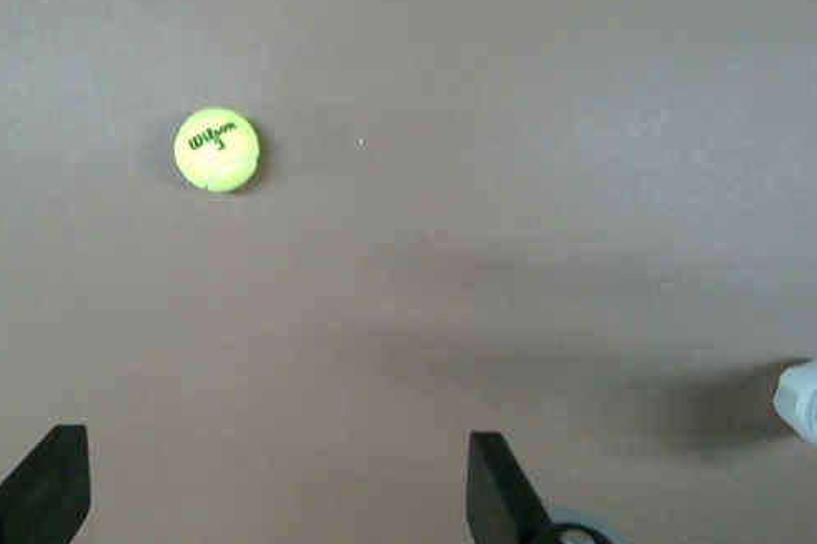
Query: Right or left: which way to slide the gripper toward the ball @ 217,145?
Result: Left.
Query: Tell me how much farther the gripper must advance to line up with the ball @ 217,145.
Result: Approx. 14.0 inches.
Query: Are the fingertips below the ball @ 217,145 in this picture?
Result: Yes.
